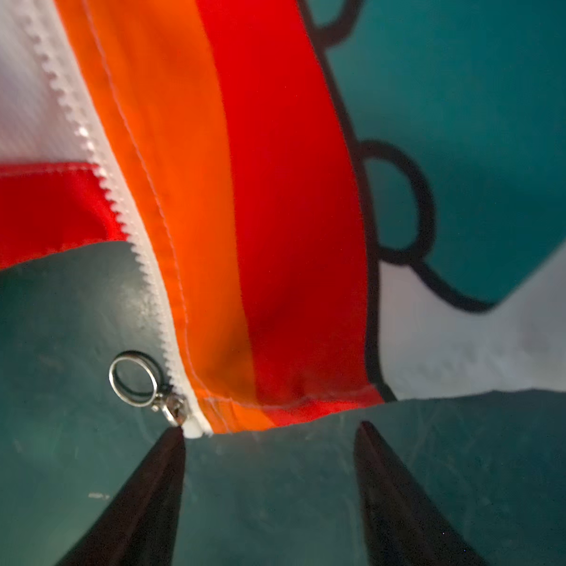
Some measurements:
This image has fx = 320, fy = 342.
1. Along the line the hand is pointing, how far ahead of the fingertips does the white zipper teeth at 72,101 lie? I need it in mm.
28 mm
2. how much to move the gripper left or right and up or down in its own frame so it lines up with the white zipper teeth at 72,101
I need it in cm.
left by 4.7 cm and up by 8.5 cm
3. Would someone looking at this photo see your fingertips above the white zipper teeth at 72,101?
no
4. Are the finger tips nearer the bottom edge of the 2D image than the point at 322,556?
no
